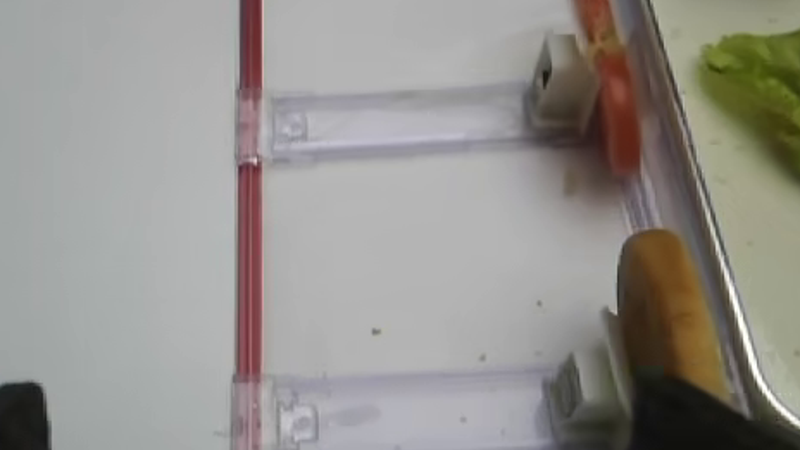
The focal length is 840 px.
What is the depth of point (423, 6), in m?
0.417
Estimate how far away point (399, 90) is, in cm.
39.3
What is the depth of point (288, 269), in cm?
35.3
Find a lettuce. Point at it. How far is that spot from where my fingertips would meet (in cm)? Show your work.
Where the fingertips would meet: at (342, 438), depth ≈ 12.1 cm
Lettuce: at (752, 75), depth ≈ 36.2 cm
Forward = object depth - fingertip depth = 36.2 - 12.1 = 24.1 cm
Right of the fingertips ≈ 17.6 cm
Down from the fingertips ≈ -9.9 cm
Total distance = sqrt(forward^2 + right^2 + down^2) = sqrt(24.1^2 + 17.6^2 + (-9.9)^2) = 31.4 cm
